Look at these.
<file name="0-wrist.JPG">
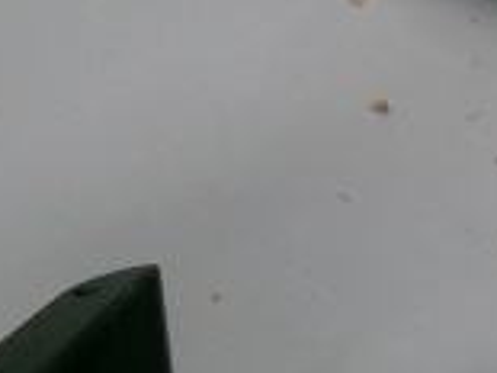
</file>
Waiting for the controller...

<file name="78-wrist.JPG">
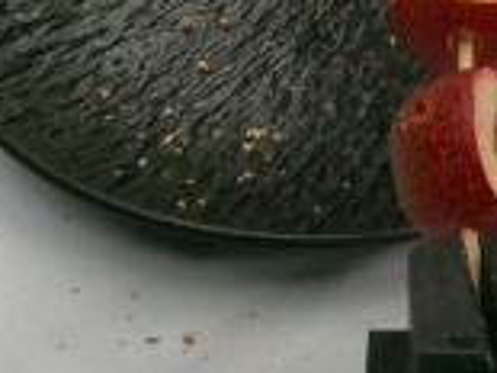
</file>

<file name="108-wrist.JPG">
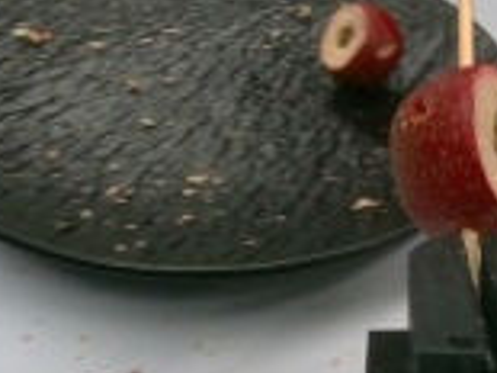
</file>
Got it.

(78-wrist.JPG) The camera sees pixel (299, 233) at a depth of 6.8 inches.
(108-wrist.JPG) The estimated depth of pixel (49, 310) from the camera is 8.2 inches.
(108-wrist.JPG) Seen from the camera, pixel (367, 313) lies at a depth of 7.8 inches.
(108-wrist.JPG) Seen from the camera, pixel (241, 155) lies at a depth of 9.6 inches.
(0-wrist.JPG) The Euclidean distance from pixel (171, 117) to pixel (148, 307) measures 3.5 inches.
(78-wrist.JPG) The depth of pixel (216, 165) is 8.0 inches.
